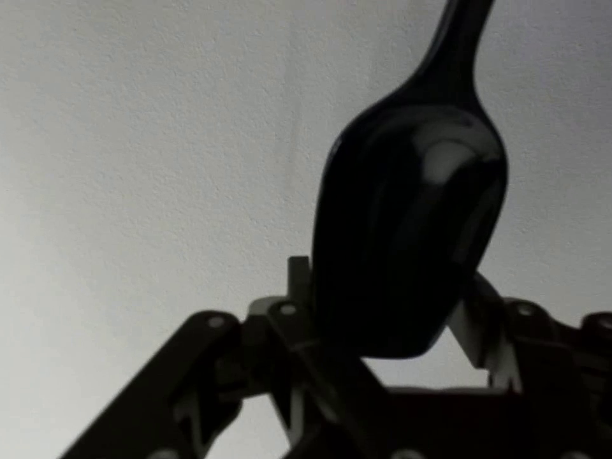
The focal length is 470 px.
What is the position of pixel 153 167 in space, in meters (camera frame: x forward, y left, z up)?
(0.504, 0.165, 0.067)

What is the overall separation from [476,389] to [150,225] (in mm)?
474

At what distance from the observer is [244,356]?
4.50 inches

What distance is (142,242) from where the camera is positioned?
0.53m

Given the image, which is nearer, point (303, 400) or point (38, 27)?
point (303, 400)

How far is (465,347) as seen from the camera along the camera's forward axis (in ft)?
0.49

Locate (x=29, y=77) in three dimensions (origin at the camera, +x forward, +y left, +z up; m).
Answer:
(0.488, 0.291, 0.160)

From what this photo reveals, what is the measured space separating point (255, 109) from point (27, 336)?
38.5 centimetres

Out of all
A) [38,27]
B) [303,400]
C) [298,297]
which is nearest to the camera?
[303,400]

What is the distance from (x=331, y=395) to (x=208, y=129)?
44.5 centimetres

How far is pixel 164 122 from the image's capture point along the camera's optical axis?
1.619 feet

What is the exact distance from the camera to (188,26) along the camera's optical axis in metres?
0.47

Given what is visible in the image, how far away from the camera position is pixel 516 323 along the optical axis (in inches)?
4.76

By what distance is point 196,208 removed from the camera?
516 mm

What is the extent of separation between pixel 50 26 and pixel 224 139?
20.9 centimetres

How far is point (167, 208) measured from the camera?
51.6cm

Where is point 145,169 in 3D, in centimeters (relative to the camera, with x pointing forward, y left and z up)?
(50.5, 17.5, 6.5)

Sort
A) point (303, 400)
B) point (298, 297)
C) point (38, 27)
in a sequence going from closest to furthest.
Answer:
point (303, 400) → point (298, 297) → point (38, 27)

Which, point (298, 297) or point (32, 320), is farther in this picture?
point (32, 320)

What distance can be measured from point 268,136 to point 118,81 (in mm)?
166

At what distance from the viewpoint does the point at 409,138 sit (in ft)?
0.40

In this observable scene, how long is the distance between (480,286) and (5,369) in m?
0.62

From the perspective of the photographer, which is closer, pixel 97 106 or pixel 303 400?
pixel 303 400
